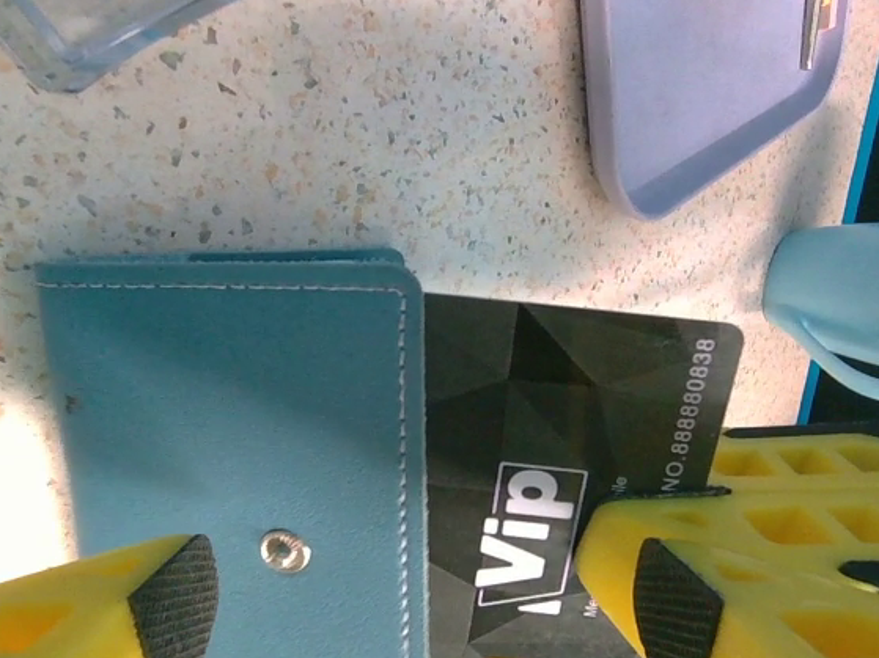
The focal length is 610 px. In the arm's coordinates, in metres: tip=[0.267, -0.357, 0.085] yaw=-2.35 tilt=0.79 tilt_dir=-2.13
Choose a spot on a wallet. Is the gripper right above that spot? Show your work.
Wallet: pixel (239, 391)
Going straight down, the gripper lands at: (387, 544)
Gap right in the image ≈ -0.013 m
Gap up in the image ≈ 0.024 m
Image right, in the arm's axes = (cos(yaw), sin(yaw)) = (cos(-2.35), sin(-2.35)) = (-0.703, -0.711)
Image up, in the arm's axes = (-sin(yaw), cos(yaw)) = (0.711, -0.703)
Move = gap right × image right + gap up × image up = -0.013 × (-0.703, -0.711) + 0.024 × (0.711, -0.703) = (0.026, -0.008) m
Target = tip + move = (0.267, -0.357) + (0.026, -0.008) = (0.293, -0.365) m
Distance to move = √(0.026² + (-0.008)²) = 0.027 m
Lined up (within 0.02 m)? 0.027 ≥ 0.02, so no
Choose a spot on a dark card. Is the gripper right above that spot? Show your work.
Dark card: pixel (562, 409)
Going straight down, the gripper lands at: (387, 544)
Gap right in the image ≈ 0.026 m
Gap up in the image ≈ 0.020 m
Image right, in the arm's axes = (cos(yaw), sin(yaw)) = (cos(-2.35), sin(-2.35)) = (-0.703, -0.711)
Image up, in the arm's axes = (-sin(yaw), cos(yaw)) = (0.711, -0.703)
Move = gap right × image right + gap up × image up = 0.026 × (-0.703, -0.711) + 0.020 × (0.711, -0.703) = (-0.004, -0.033) m
Target = tip + move = (0.267, -0.357) + (-0.004, -0.033) = (0.263, -0.390) m
Distance to move = √((-0.004)² + (-0.033)²) = 0.033 m
Lined up (within 0.02 m)? 0.033 ≥ 0.02, so no
